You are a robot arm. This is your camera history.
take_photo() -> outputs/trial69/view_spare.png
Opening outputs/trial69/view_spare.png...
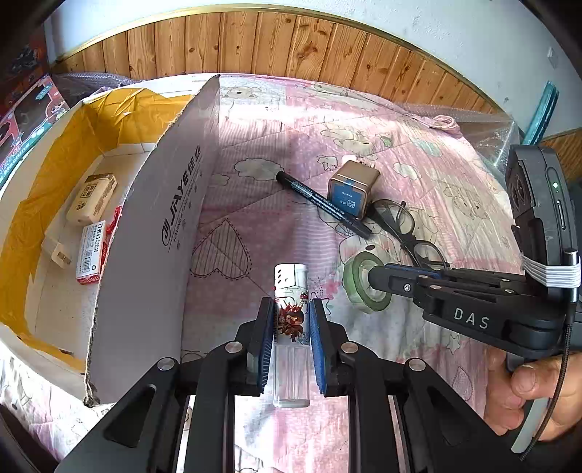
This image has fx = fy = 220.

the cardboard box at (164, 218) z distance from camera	12.8 centimeters
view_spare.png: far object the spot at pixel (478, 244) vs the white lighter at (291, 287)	the spot at pixel (478, 244)
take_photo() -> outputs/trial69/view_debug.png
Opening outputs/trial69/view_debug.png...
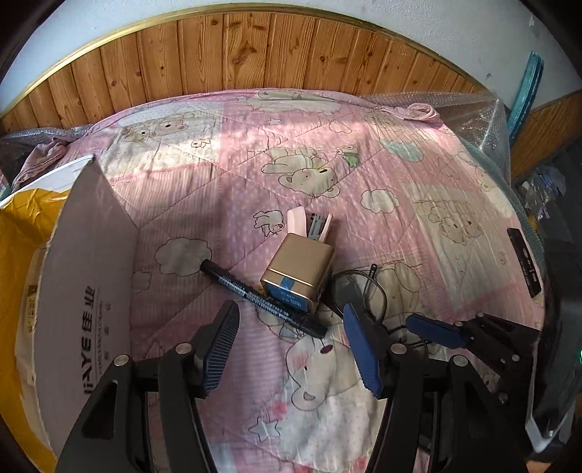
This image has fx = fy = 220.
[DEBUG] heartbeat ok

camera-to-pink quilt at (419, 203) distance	31.0 centimeters
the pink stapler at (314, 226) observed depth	23.5 centimeters
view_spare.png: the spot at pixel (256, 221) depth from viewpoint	24.0 centimeters
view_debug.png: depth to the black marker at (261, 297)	20.0 centimeters
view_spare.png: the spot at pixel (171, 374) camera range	6.1 centimeters
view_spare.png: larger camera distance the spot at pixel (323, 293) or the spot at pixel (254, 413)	the spot at pixel (323, 293)
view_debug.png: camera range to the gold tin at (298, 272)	17.6 centimeters
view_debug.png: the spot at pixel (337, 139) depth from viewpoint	36.2 centimeters
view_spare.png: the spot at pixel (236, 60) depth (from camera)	41.6 centimeters
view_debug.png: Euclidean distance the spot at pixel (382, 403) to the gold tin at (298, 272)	15.7 centimeters
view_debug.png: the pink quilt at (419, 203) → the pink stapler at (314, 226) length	20.1 centimeters
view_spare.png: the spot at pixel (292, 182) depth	26.6 centimeters
